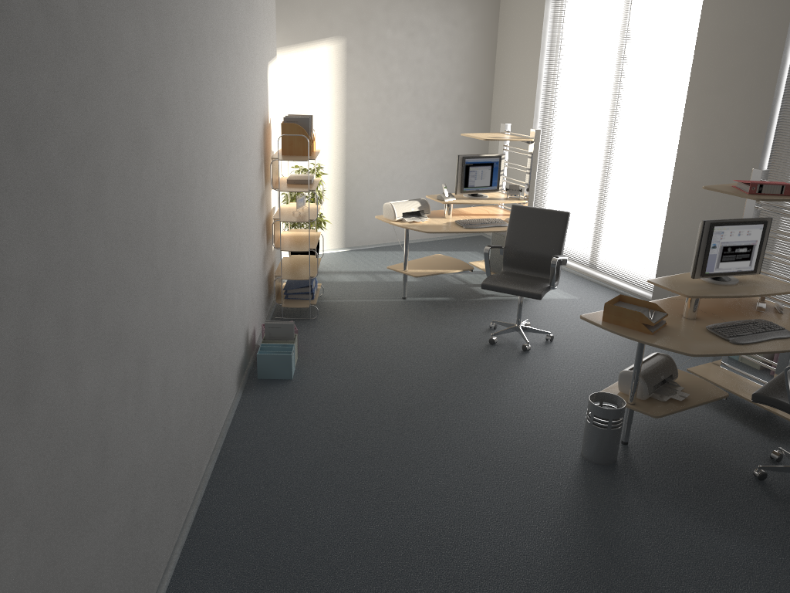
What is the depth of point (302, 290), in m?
6.117
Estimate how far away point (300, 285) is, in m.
6.084
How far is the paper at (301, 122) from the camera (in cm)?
589.2
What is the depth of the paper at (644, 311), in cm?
410.1
